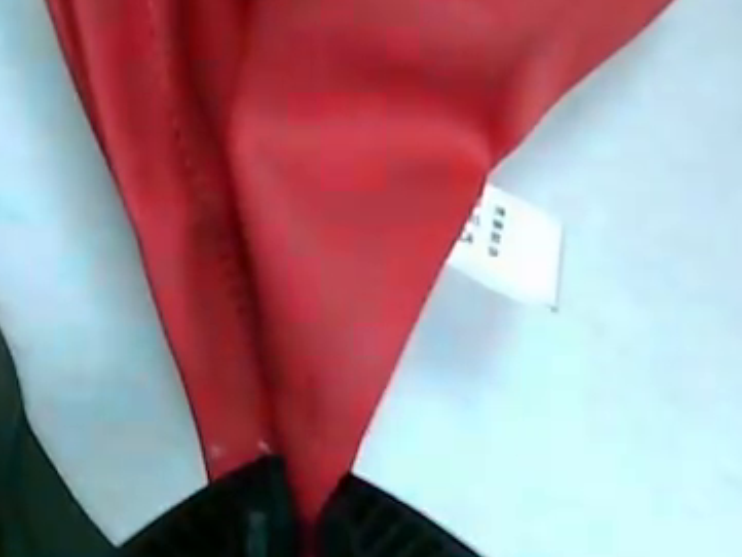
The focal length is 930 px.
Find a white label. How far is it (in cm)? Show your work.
Position in the image: (508, 245)
Endpoints: (498, 292), (540, 207)
Span in pixels = sqrt((540 - 498)^2 + (292 - 207)^2) = 95 px
Real span: about 1.4 cm
Distance from the camera = focal length * real span / span in pixels = 930 * 1.4 / 95 = 13.7 cm
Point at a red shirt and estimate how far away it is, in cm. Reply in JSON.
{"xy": [356, 91], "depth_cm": 12.4}
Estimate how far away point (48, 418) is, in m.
0.16
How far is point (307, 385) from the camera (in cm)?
13.2
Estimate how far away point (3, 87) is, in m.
0.14
